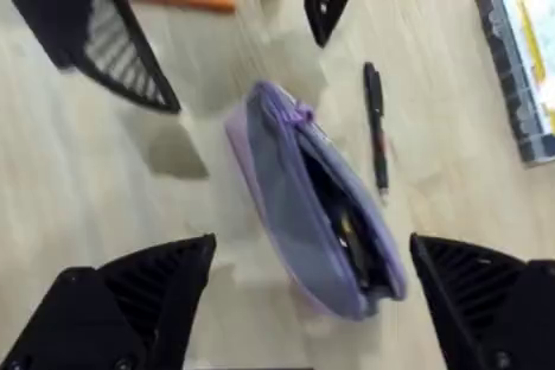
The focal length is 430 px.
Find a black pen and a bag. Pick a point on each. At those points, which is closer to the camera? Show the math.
Black pen: pixel (372, 87), depth ≈ 42.9 cm
Bag: pixel (333, 243), depth ≈ 31.9 cm
Depths: 31.9 < 42.9
Closer to the camera: bag
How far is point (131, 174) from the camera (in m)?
0.390
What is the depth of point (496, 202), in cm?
45.2
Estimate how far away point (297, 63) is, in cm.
42.7
